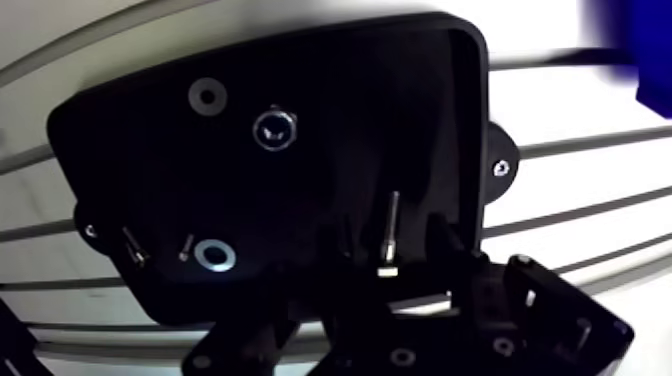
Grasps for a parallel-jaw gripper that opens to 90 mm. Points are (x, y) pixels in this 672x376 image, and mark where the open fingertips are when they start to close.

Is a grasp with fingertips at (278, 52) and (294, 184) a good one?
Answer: Yes

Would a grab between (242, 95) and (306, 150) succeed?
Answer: Yes

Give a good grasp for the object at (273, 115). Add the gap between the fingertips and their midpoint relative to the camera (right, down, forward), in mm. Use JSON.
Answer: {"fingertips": [[231, 111], [321, 135]], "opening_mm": 40, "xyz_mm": [-19, -29, 160]}

